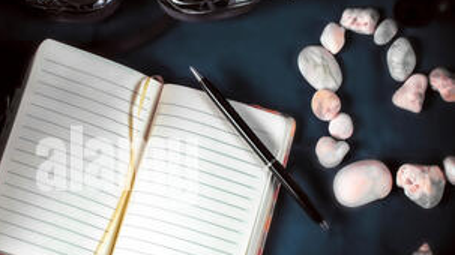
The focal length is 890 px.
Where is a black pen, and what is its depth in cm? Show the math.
Location: (260, 150)
Edge pixels: (191, 66), (328, 228)
Span in pixels = √((328 - 191)² + (228 - 66)²) = 212 px
True span ≈ 13.6 cm
Distance = focal length × true span / span in pixels = 890 × 13.6 / 212 = 57.1 cm
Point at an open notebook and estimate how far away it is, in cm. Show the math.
Location: (165, 198)
Edge pixels: (3, 135), (265, 237)
Span in pixels = √((265 - 3)² + (237 - 135)²) = 281 px
True span ≈ 18.1 cm
Distance = focal length × true span / span in pixels = 890 × 18.1 / 281 = 57.3 cm
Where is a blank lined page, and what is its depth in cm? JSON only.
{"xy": [65, 161], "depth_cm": 57.1}
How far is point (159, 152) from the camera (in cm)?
57.4
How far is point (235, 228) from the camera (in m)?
0.57
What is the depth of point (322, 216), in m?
0.58
